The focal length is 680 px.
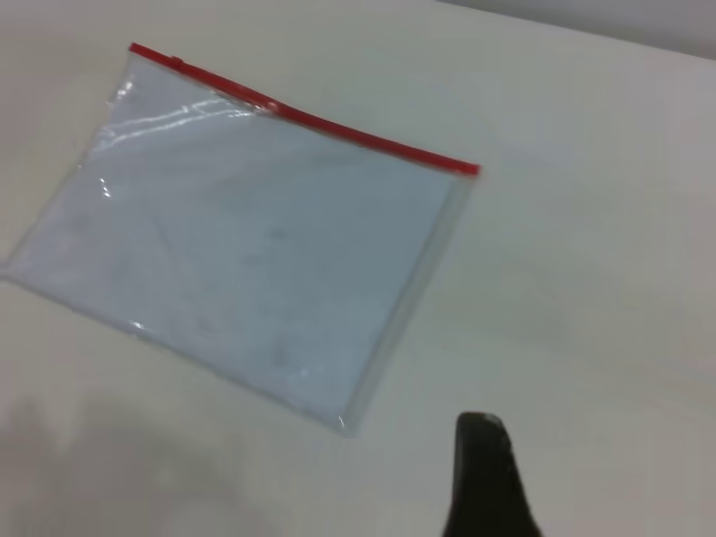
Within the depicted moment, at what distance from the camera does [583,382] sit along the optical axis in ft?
1.509

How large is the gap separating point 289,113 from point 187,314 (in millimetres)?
197

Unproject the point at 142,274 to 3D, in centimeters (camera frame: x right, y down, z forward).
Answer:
(-16.4, 0.0, 53.7)

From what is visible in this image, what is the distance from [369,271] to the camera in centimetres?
51.6

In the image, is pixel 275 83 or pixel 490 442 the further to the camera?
pixel 275 83

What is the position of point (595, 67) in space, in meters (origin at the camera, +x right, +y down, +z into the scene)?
(0.207, -0.176, 0.583)

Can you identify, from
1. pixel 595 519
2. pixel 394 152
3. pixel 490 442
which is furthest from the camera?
pixel 394 152

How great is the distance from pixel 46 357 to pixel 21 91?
0.892 feet

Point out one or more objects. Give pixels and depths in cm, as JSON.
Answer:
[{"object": "zipper", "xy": [311, 119], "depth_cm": 58.1}, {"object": "tabletop", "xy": [604, 280], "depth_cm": 49.2}, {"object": "bag", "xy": [246, 235], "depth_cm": 54.2}]

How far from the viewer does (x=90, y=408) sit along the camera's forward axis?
0.492m

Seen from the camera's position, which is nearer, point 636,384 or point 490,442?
point 490,442

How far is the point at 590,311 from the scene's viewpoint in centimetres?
48.2

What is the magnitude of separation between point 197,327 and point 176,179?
0.138 meters

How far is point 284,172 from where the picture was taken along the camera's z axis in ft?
1.849

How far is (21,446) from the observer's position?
48.6cm

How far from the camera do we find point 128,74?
62.5cm

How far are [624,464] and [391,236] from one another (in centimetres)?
22.7

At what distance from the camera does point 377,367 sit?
0.481m
